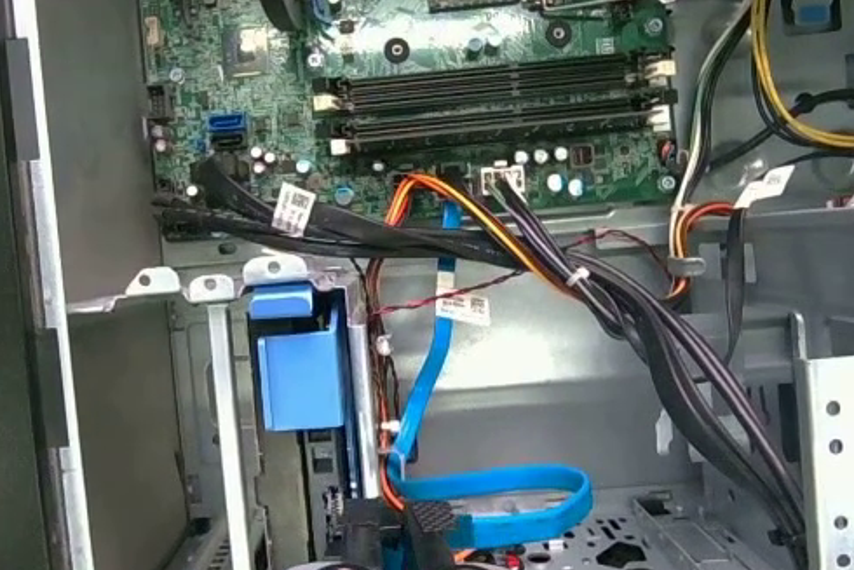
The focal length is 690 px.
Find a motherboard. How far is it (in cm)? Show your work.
Location: (361, 23)
Edges: (143, 27), (668, 27)
Size in pixels = 668 - 143 = 525 px
Physical size ≈ 24.4 cm
Distance = focal length × physical size / size in pixels = 690 × 24.4 / 525 = 32.1 cm
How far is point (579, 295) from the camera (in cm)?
27.0
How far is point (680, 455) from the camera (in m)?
0.338
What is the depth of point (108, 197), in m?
0.273
